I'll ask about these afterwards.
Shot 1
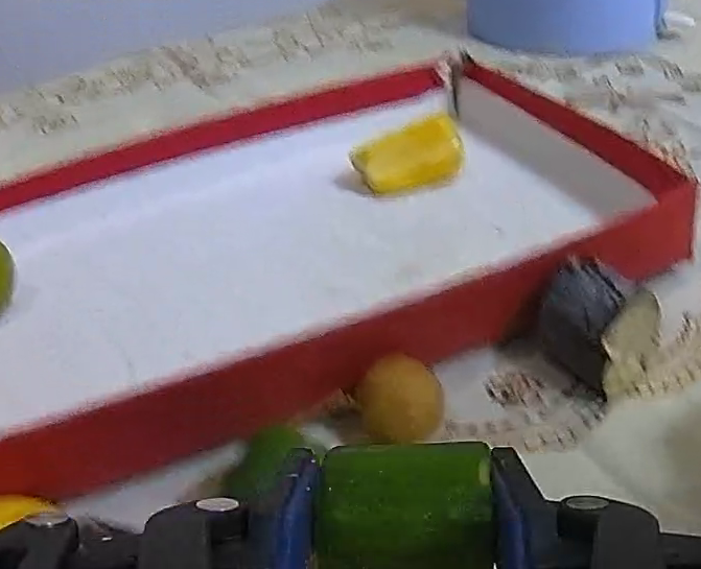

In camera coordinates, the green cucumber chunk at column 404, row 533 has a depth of 13.2 centimetres.
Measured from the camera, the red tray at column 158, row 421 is 21.4 centimetres away.
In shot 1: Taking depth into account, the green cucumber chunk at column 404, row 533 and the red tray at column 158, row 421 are 10.4 centimetres apart.
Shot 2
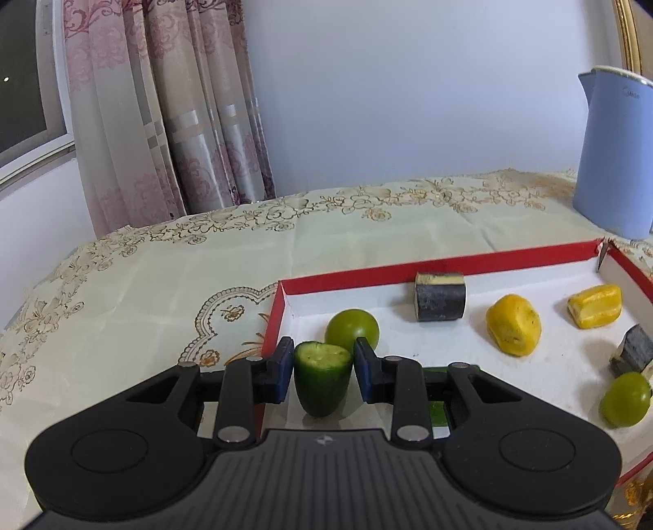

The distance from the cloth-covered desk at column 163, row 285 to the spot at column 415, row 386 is 30.1 centimetres.
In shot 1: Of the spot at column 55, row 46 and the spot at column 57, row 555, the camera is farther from the spot at column 55, row 46.
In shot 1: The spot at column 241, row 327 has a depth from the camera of 28.6 centimetres.
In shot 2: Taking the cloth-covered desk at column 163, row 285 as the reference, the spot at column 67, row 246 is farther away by 30.2 centimetres.
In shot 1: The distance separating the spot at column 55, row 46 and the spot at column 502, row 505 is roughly 120.4 centimetres.
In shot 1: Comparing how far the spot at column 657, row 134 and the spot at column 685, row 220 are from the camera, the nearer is the spot at column 685, row 220.
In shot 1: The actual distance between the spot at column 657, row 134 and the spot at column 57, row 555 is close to 38.2 centimetres.
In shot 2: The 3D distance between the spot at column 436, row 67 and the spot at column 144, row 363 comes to 101.4 centimetres.
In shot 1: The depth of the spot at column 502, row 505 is 12.5 centimetres.
